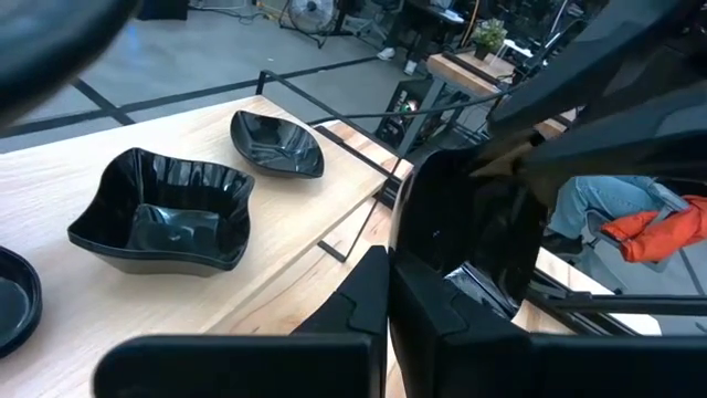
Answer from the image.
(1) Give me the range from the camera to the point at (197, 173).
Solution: ~26 cm.
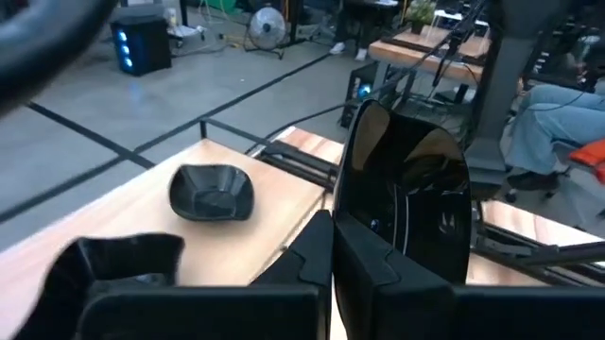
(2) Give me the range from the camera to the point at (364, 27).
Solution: ~357 cm.
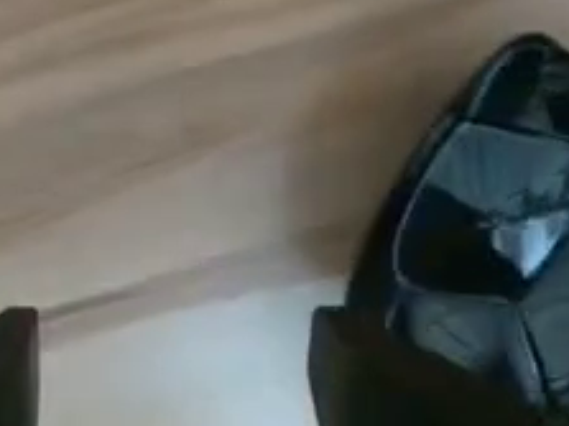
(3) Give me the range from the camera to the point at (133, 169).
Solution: ~18 cm.
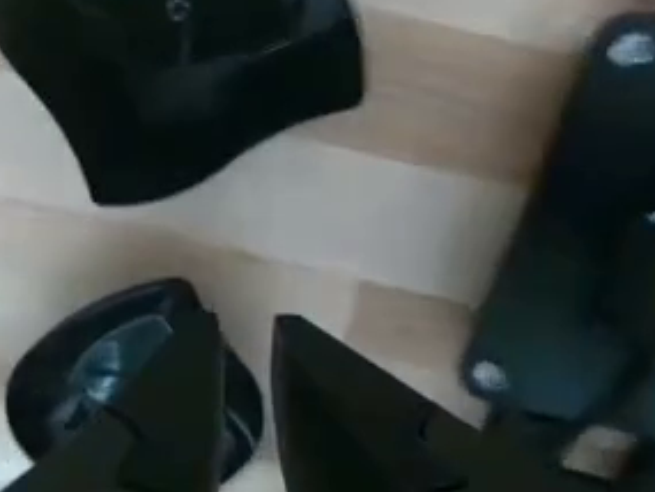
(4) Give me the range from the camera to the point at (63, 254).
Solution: ~25 cm.
